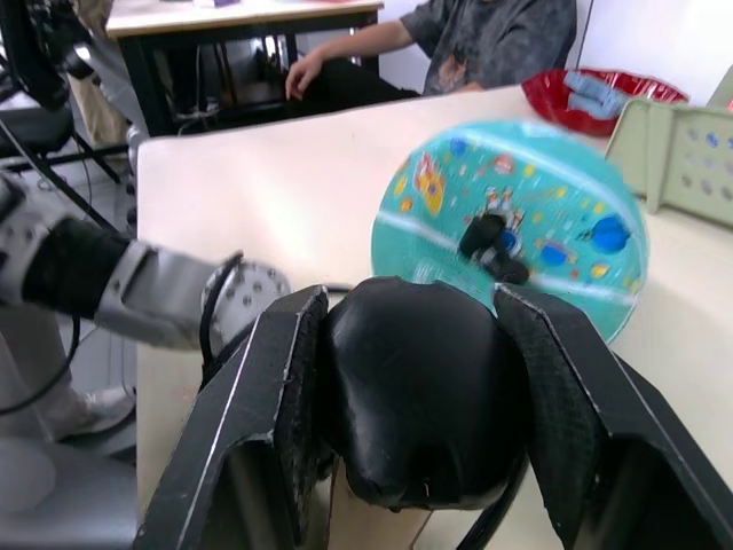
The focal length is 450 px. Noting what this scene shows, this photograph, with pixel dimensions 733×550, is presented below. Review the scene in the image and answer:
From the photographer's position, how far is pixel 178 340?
28.8 cm

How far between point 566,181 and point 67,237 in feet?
0.934

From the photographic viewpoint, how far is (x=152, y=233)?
1.489ft

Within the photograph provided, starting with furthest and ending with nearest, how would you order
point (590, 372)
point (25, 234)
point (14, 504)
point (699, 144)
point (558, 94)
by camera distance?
point (558, 94) → point (699, 144) → point (14, 504) → point (25, 234) → point (590, 372)

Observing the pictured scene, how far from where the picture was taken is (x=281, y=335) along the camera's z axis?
69 mm

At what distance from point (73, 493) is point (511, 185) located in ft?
1.383

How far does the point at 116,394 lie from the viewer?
1.187m

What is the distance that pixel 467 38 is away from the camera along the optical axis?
1.112m

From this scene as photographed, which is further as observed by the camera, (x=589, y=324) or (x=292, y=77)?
(x=292, y=77)

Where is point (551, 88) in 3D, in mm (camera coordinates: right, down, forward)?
(301, -293, 709)

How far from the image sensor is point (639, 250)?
0.237 meters

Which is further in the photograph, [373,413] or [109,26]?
[109,26]

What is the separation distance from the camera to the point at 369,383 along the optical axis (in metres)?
0.072

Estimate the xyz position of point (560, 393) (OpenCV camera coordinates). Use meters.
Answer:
(0.029, 0.018, 0.064)

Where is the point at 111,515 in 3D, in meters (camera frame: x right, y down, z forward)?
(-0.219, 0.212, 0.380)

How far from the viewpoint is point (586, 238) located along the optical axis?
9.08 inches

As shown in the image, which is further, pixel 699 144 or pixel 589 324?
pixel 699 144

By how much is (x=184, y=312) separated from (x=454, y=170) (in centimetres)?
18.6

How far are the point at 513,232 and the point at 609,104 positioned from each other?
49.4 cm

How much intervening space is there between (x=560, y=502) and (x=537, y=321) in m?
0.027

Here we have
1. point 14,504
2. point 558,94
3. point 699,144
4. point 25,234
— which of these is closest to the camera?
point 25,234

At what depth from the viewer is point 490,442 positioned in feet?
0.228

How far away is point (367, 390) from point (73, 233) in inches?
10.35
